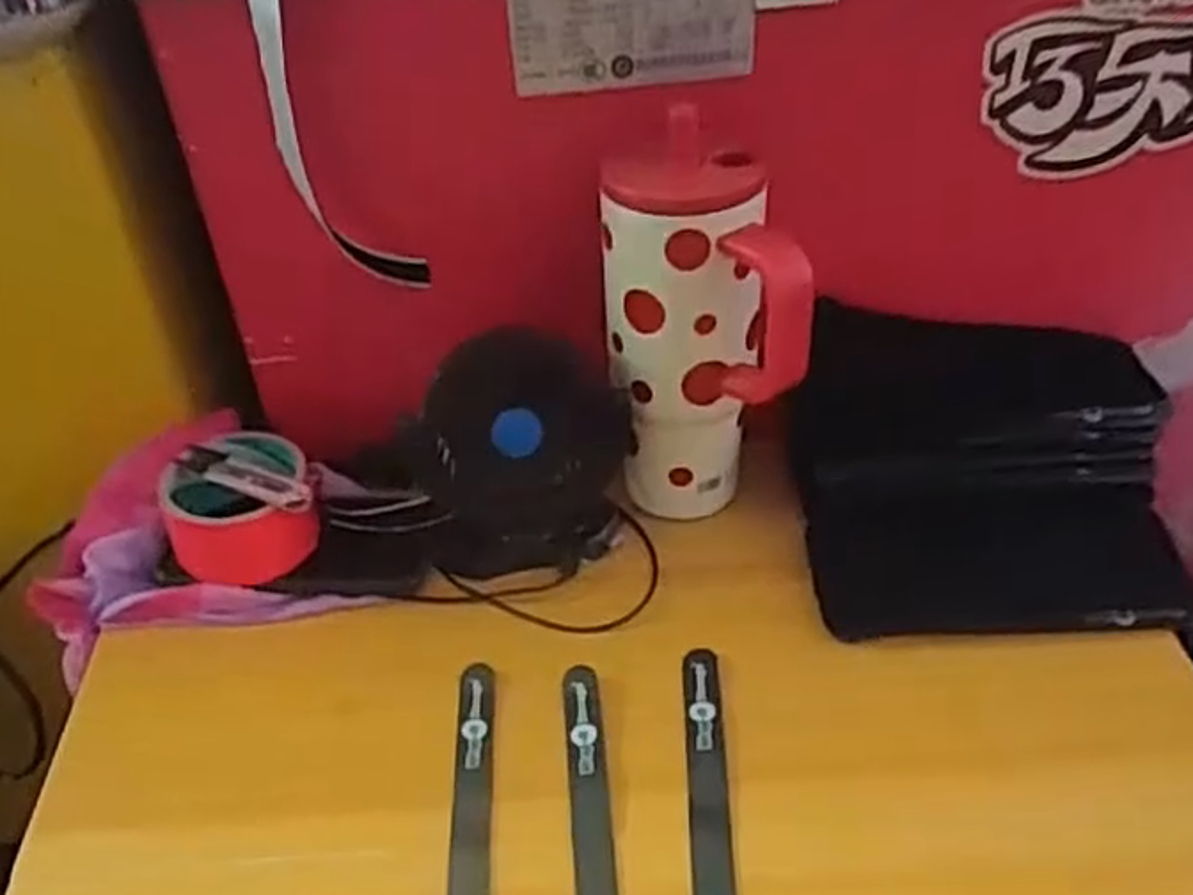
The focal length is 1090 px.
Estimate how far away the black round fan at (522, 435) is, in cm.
63.3
